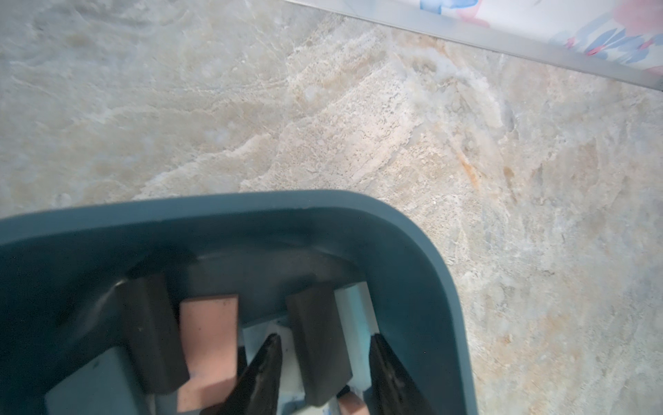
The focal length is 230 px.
Operator: How far apart, point to point, are pixel [62, 353] and the dark eraser near [319, 366]? Say it as you would aloud.
Robot: Eleven centimetres
Operator: What is the direct line distance between pixel [584, 111] and pixel [417, 278]? Say it as you would aloud.
Robot: Twenty-nine centimetres
Operator: From the camera, how far is the dark eraser near [319, 366]? Say it as you would aloud.
Robot: Eleven centimetres
Operator: How much further from the camera does pixel [464, 99] appear to be than pixel [417, 278]? Say it as you would aloud.
Robot: Ten centimetres
Operator: Is pixel [62, 353] at a shallower depth than pixel [584, 111]? Answer yes or no.
Robot: Yes
Operator: I want the depth gap: how far behind pixel [436, 333] is pixel [473, 273]? Say it as you would aloud.
Robot: Eight centimetres
Operator: How far away from the viewer does pixel [422, 265] sit? Say it as you would aloud.
Robot: Nine centimetres
Operator: Q: distance between pixel [422, 265] and pixel [464, 99]? Say it as you would aloud.
Robot: Sixteen centimetres
